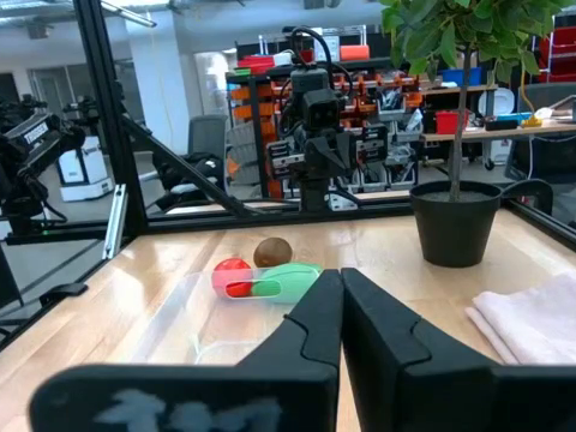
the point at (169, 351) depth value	0.410 m
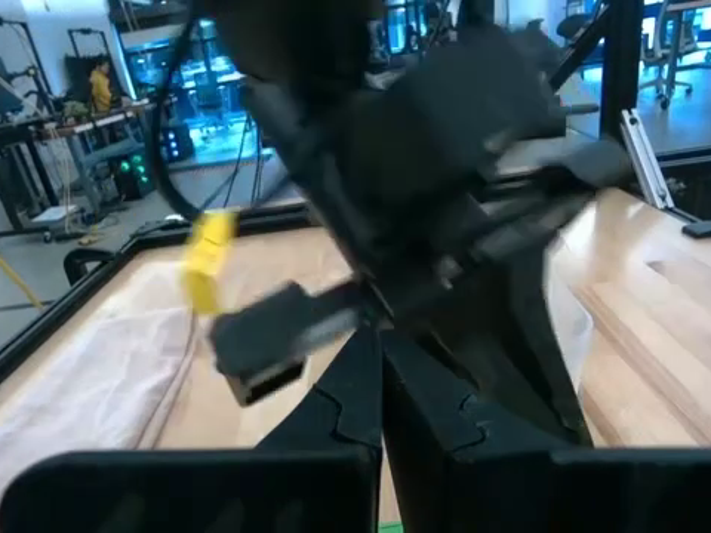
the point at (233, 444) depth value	0.328 m
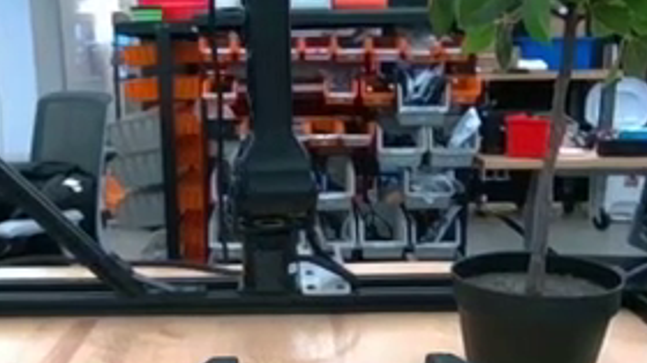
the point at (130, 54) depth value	2.695 m
